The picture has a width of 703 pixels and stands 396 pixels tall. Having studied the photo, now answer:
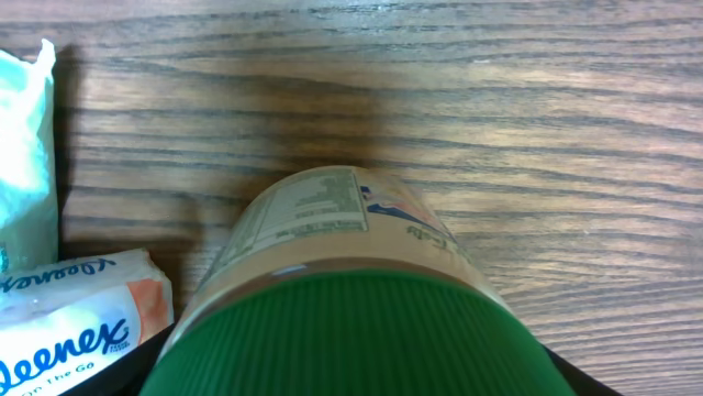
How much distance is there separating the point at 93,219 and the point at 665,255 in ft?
0.621

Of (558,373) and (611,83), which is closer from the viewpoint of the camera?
(558,373)

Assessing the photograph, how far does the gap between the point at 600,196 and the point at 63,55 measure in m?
0.162

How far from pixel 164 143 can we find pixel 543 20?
111 mm

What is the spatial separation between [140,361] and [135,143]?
6.1cm

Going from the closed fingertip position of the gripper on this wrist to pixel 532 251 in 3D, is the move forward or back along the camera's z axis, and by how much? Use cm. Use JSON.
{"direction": "forward", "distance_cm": 2.5}

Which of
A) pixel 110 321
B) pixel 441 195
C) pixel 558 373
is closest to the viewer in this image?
pixel 558 373

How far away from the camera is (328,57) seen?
96 millimetres

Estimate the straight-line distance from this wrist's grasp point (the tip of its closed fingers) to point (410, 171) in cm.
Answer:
4.8

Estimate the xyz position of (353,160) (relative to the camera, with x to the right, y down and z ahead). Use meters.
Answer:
(0.001, -0.011, 0.106)

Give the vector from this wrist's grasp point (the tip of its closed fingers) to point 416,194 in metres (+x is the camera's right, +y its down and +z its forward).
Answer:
(0.021, -0.036, 0.013)

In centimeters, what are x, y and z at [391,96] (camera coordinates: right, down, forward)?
(1.2, -2.8, 10.1)

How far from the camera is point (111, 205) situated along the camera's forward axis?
104 millimetres

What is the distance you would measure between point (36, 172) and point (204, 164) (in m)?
0.039

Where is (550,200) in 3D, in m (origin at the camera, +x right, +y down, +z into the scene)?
(0.066, 0.001, 0.115)

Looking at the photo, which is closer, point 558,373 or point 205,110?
point 558,373

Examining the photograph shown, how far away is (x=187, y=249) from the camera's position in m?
0.111

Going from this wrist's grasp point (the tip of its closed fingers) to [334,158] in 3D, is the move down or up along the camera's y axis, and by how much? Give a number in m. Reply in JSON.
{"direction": "up", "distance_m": 0.046}

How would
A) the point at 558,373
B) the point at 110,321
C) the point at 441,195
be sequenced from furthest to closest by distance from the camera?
1. the point at 441,195
2. the point at 110,321
3. the point at 558,373

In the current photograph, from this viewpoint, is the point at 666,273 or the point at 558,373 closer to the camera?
the point at 558,373

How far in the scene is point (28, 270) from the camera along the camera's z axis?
0.296ft

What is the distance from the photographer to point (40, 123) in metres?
0.084

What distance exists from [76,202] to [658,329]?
20.7 cm

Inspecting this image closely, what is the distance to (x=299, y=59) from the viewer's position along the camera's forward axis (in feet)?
0.315

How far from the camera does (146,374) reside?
0.062 meters

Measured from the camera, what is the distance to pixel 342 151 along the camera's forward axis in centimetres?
10.5

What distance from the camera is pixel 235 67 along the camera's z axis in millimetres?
95
